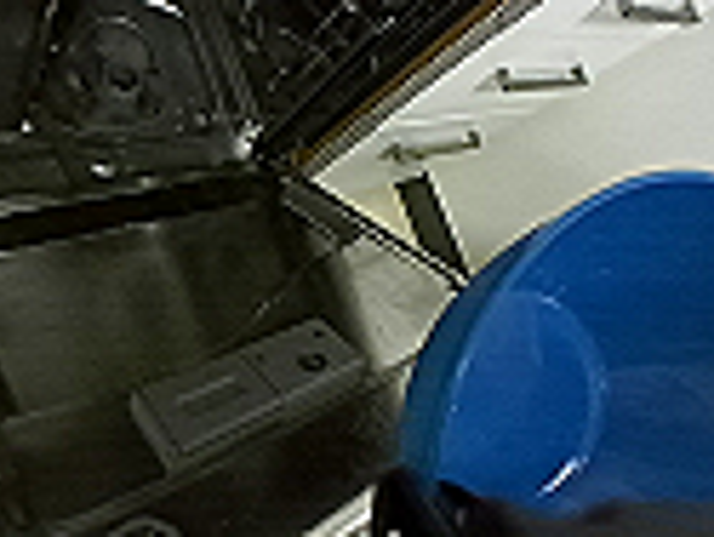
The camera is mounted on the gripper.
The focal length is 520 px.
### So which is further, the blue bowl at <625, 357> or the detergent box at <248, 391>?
The detergent box.

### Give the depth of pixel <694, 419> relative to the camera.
About 24.0 cm.

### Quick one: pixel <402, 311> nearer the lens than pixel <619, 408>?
Nope.

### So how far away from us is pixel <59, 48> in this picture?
About 83.7 cm.

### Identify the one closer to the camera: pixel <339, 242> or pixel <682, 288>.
Pixel <682, 288>.

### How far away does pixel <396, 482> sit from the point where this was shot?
About 13.1 cm.

